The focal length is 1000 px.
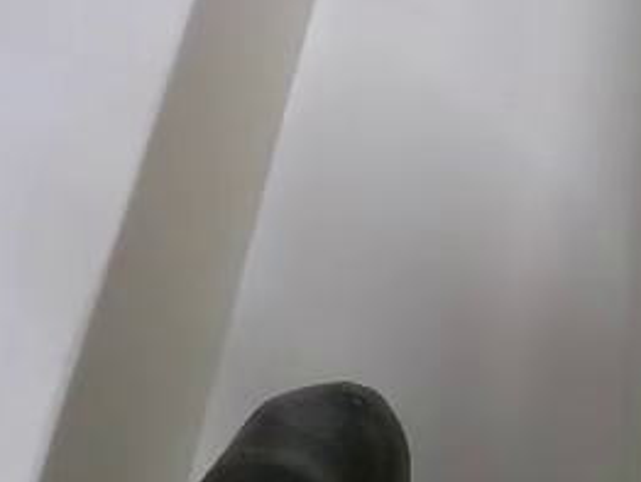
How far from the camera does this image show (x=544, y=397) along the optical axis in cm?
13.1

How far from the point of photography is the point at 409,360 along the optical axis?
0.15 meters

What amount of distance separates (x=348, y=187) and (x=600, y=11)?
0.06 meters

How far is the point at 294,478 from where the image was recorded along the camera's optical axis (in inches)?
2.83

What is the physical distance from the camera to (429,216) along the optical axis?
0.17 metres

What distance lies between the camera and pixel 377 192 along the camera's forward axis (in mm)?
170

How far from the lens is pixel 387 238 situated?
163mm

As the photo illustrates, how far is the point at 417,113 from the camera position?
0.597 feet

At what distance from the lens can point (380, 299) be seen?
0.509 ft

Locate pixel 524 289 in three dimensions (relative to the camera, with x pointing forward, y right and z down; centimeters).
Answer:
(15.0, 3.1, 0.7)

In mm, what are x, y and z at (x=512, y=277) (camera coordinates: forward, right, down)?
(153, 30, 6)

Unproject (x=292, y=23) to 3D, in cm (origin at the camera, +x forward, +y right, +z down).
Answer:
(19.2, -0.5, -4.0)

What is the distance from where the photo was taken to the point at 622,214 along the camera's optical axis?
15.7 centimetres
